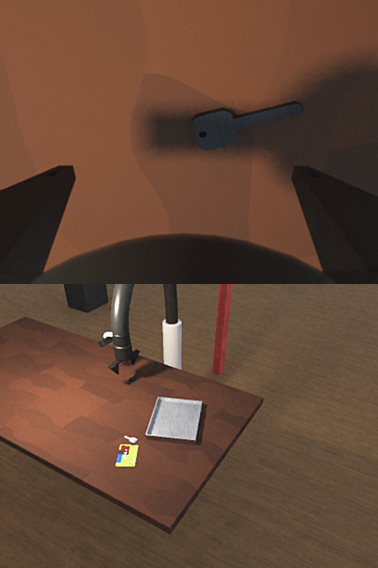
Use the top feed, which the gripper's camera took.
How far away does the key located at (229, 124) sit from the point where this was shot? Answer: The camera is 0.148 m from the key located at (229, 124).
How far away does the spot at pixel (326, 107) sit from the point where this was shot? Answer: The camera is 0.148 m from the spot at pixel (326, 107).
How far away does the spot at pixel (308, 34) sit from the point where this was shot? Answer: The camera is 0.128 m from the spot at pixel (308, 34).
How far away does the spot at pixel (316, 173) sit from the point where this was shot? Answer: The camera is 0.099 m from the spot at pixel (316, 173).
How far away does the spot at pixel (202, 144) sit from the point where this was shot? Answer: The camera is 0.154 m from the spot at pixel (202, 144).
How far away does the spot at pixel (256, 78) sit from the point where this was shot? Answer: The camera is 0.139 m from the spot at pixel (256, 78).
